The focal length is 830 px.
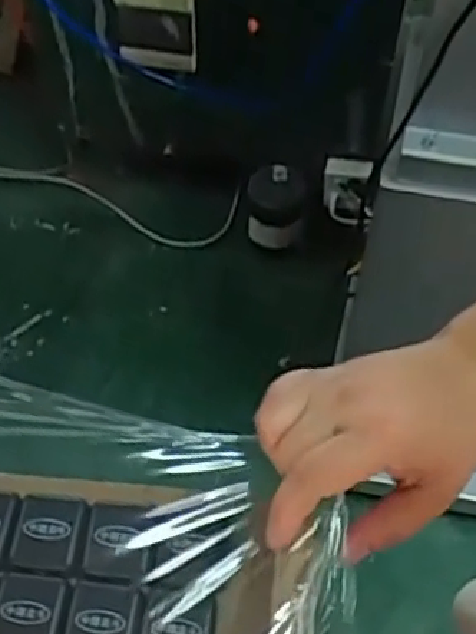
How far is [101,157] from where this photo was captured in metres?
1.70

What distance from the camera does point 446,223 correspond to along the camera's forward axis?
1391mm

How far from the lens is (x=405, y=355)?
1.328ft

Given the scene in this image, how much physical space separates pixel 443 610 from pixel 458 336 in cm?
109.5

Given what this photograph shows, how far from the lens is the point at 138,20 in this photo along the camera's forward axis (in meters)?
1.42

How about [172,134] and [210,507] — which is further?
[172,134]

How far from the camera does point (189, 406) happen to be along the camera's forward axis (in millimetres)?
1557

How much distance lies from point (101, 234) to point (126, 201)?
8.6 centimetres

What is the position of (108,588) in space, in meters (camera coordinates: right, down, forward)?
(-0.066, 0.138, 0.405)

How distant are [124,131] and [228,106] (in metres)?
0.21

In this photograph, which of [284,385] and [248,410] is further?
[248,410]

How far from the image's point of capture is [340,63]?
1.49 meters

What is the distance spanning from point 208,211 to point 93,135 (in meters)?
0.27

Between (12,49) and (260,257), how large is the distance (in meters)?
0.76

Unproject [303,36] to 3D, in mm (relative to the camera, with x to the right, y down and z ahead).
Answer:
(107, -455, 1465)

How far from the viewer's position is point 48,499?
439mm

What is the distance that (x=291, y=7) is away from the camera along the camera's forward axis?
4.642 ft

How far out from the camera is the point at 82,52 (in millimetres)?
1515

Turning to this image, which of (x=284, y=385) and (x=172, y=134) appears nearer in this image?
(x=284, y=385)

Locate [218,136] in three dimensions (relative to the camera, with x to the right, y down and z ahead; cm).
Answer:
(-3.7, -32.7, 161.5)

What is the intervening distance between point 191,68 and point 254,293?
466 millimetres
